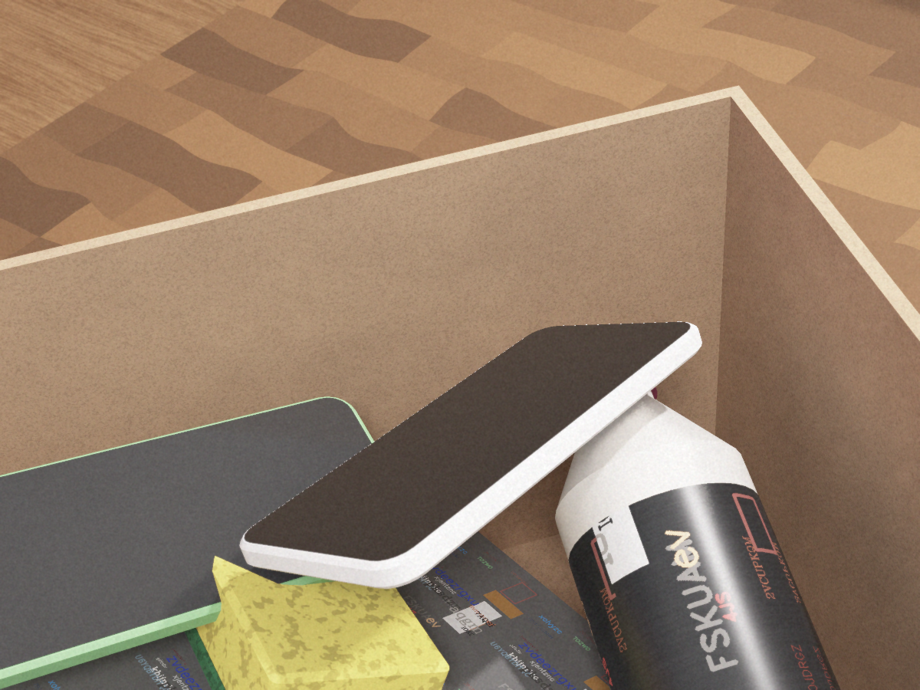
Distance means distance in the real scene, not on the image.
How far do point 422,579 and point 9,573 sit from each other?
153 millimetres

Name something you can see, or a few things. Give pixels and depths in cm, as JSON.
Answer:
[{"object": "phone", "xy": [467, 455], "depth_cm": 39.9}]

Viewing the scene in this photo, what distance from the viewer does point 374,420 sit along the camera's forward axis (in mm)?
540

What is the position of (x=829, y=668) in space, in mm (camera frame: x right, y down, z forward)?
(110, 97, 404)

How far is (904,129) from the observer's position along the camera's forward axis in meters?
0.820

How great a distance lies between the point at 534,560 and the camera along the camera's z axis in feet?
2.001

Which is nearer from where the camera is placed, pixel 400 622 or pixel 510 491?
pixel 510 491

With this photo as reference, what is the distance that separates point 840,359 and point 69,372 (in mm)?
268

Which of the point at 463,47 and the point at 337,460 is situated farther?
the point at 463,47

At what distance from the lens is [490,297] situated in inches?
20.19

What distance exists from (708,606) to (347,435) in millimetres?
140

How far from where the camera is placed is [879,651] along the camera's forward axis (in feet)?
1.549

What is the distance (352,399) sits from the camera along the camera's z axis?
0.529m

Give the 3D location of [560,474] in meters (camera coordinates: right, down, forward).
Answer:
(0.044, 0.057, 0.592)

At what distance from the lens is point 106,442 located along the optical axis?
51.1 centimetres

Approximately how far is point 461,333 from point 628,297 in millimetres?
68

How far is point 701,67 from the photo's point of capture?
89.1cm

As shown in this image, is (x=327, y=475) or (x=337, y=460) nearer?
(x=327, y=475)
